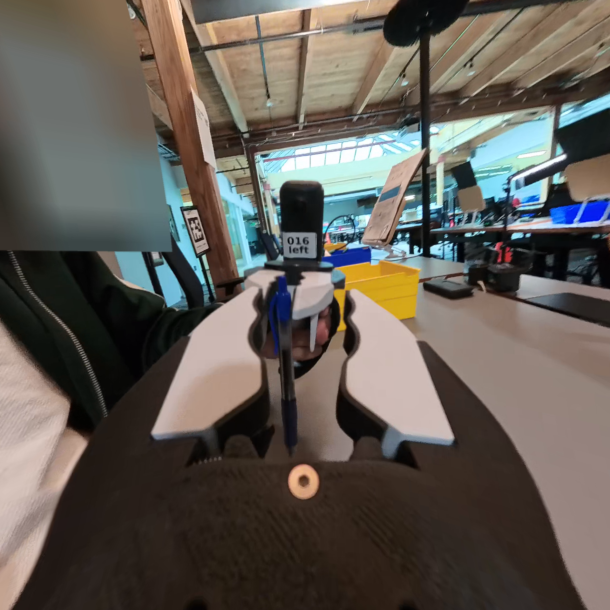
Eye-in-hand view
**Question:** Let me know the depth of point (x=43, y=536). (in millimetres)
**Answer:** 186 mm

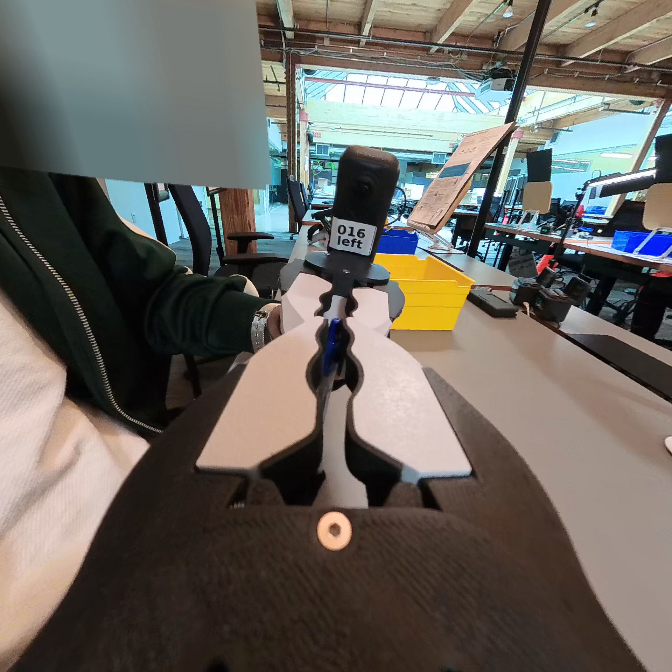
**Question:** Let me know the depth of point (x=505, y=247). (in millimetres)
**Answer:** 3067 mm

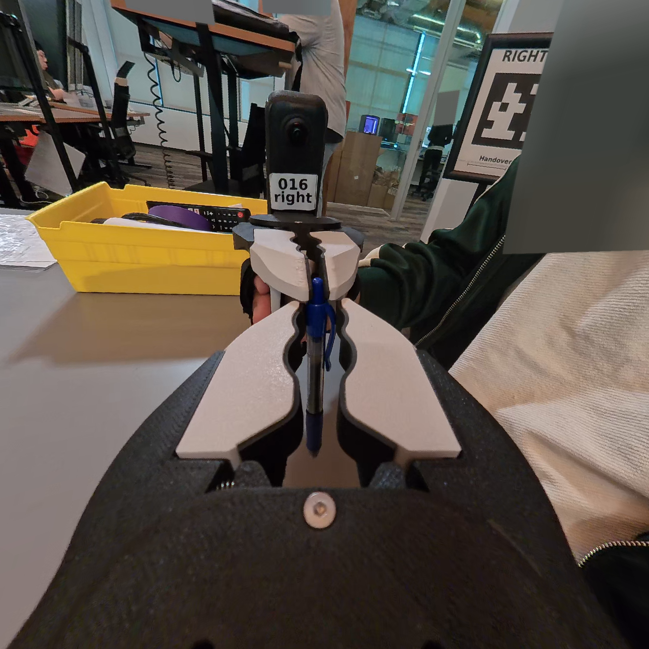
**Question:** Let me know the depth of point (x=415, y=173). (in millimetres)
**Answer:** 4895 mm

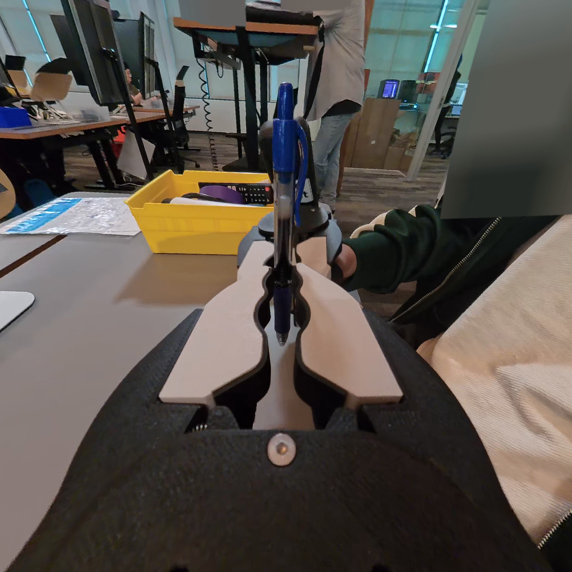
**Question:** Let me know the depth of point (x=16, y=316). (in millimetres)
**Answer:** 322 mm

